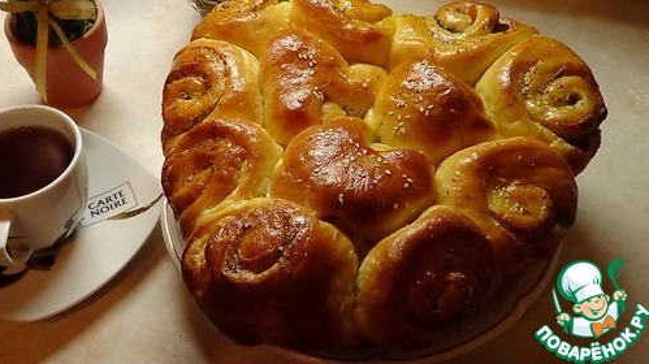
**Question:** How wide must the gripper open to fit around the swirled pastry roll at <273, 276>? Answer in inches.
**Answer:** 3.6

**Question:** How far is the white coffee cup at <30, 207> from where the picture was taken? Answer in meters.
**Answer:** 0.677

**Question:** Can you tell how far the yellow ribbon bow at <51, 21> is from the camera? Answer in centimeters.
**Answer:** 76.1

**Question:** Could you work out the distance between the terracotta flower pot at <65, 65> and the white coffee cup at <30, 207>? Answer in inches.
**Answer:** 5.7

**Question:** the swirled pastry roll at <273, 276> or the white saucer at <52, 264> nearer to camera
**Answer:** swirled pastry roll

